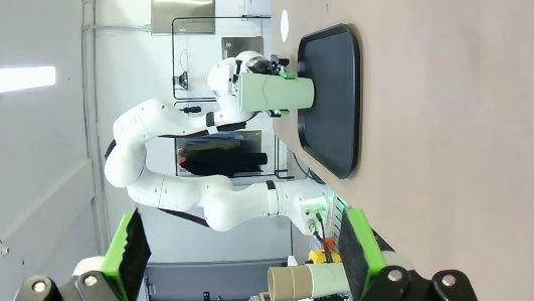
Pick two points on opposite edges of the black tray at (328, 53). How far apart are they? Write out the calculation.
Actual size: about 26.3 cm
Edge pixels: (328, 28), (328, 169)
Size in pixels = 169 - 28 = 141 px
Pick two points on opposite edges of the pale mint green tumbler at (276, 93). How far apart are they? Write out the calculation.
Actual size: about 7.1 cm
Edge pixels: (276, 76), (276, 109)
Size in pixels = 109 - 76 = 33 px
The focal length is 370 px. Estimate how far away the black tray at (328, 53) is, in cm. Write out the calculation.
Distance from the camera = focal length * actual size / size in pixels = 370 * 26.3 / 141 = 69.0 cm
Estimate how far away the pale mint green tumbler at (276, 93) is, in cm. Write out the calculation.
Distance from the camera = focal length * actual size / size in pixels = 370 * 7.1 / 33 = 79.6 cm
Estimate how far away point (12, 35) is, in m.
2.320
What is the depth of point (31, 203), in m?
2.574
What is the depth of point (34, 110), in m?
2.727
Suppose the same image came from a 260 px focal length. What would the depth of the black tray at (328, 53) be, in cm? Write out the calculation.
Distance from the camera = focal length * actual size / size in pixels = 260 * 26.3 / 141 = 48.5 cm
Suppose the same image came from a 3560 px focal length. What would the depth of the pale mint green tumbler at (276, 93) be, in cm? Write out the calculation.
Distance from the camera = focal length * actual size / size in pixels = 3560 * 7.1 / 33 = 765.9 cm
